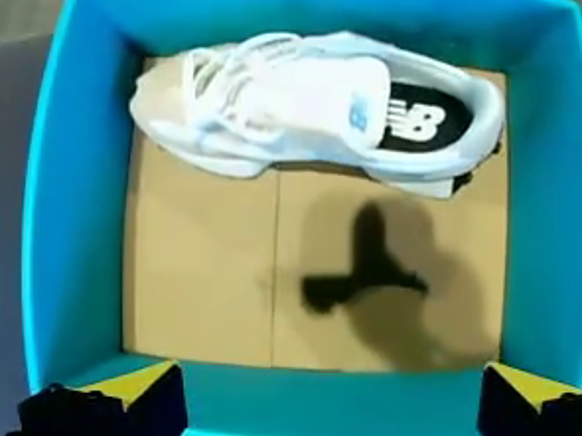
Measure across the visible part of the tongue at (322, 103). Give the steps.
True size ≈ 9.0 cm
Edge pixels: (257, 103), (387, 103)
Apparent size = 387 - 257 = 130 px
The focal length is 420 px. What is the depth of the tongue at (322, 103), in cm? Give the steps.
Depth = focal length · true size / apparent size = 420 · 9.0 / 130 = 29.1 cm
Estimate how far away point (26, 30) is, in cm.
115.3
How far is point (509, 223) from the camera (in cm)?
35.5
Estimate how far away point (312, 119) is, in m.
0.275
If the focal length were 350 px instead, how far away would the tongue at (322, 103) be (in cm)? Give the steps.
Depth = focal length · true size / apparent size = 350 · 9.0 / 130 = 24.2 cm
